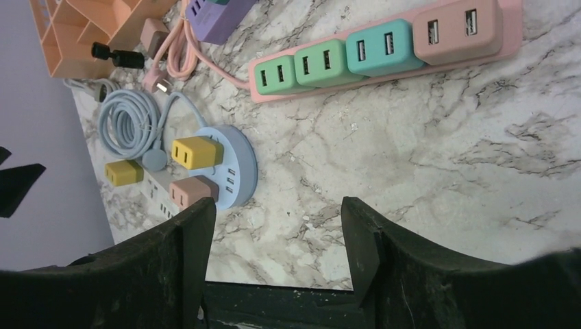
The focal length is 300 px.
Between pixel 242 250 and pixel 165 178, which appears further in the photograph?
pixel 165 178

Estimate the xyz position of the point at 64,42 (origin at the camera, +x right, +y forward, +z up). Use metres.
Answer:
(-0.371, 0.476, 0.202)

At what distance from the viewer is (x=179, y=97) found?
0.45m

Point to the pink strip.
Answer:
(382, 79)

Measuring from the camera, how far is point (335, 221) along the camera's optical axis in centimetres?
31.0

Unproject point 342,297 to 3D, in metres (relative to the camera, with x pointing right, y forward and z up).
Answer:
(0.054, 0.323, -0.142)

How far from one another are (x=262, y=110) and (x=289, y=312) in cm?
25.7

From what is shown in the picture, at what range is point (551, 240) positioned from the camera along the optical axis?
7.98 inches

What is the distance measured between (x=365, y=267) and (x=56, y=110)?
2.904 feet

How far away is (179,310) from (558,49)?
0.829ft

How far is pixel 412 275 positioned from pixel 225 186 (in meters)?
0.32

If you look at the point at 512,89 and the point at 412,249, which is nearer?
the point at 412,249

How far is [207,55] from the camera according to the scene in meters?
0.39

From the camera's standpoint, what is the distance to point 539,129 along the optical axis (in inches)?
7.72

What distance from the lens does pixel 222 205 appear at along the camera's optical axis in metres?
0.38

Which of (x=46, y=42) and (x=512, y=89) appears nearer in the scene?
(x=512, y=89)

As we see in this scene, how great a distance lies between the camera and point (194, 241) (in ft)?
0.38

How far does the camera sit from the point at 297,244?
0.35 meters
